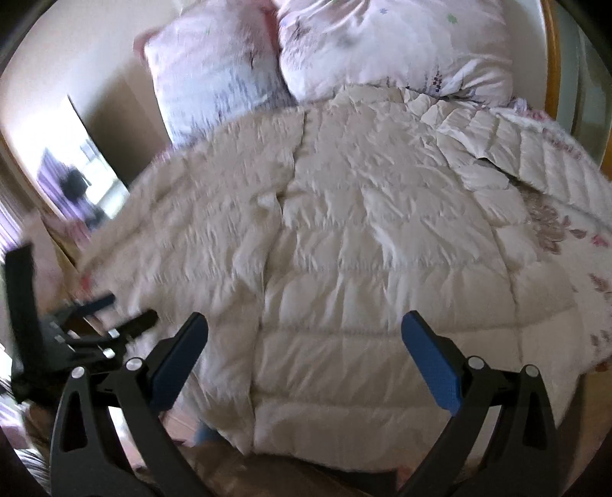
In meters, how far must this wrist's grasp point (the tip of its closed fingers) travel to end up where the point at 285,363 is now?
0.04

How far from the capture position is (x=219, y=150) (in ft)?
1.36

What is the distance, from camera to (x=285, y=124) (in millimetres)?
397

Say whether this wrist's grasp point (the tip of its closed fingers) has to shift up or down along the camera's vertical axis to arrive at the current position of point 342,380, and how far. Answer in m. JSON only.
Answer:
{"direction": "down", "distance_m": 0.044}

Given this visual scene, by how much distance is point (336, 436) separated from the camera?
11.0cm

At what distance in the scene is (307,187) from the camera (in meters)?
0.25

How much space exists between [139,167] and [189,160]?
0.69 meters

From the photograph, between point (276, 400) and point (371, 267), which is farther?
point (371, 267)

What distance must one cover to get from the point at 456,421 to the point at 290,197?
0.24 meters

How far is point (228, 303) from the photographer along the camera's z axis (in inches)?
7.14

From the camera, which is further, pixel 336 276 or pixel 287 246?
pixel 287 246

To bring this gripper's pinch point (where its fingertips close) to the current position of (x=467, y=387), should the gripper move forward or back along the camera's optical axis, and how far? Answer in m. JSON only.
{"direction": "back", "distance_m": 0.075}

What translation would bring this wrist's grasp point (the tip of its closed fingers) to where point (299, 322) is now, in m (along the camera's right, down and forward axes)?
(-0.005, 0.013, 0.030)

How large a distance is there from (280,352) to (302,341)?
0.68 inches

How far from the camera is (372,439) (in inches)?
4.06

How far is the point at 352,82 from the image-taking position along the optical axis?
37.4 cm

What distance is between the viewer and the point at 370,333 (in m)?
0.14

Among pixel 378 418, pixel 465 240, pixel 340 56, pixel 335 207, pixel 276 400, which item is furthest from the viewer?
pixel 340 56

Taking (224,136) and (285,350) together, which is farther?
(224,136)

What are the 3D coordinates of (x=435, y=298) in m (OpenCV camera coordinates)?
(0.089, 0.032, 0.142)

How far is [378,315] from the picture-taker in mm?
148

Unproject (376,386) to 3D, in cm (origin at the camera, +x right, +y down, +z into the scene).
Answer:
(4.3, 8.2, 12.2)

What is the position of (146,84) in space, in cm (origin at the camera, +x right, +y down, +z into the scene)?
(-58.2, -61.0, 55.0)

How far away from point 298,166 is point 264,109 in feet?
1.02

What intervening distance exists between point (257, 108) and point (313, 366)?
0.55m

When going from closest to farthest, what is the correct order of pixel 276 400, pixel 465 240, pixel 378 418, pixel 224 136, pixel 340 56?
pixel 378 418, pixel 276 400, pixel 465 240, pixel 340 56, pixel 224 136

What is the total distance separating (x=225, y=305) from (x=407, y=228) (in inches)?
6.36
